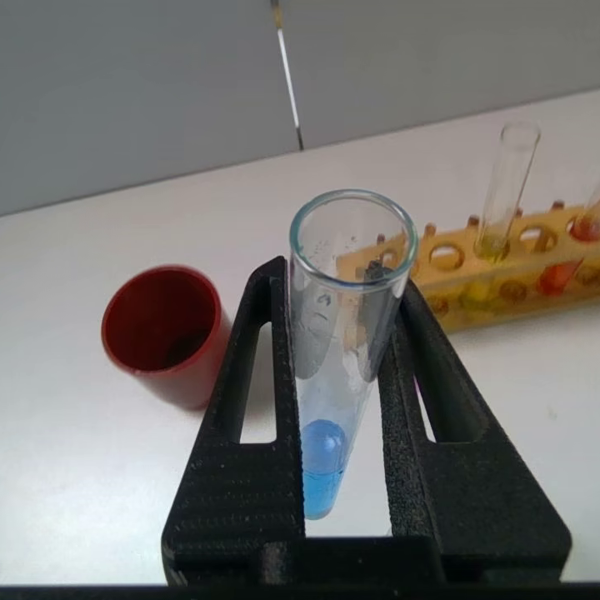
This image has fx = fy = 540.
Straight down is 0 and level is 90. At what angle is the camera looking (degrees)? 30°
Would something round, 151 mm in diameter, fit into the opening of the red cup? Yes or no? no
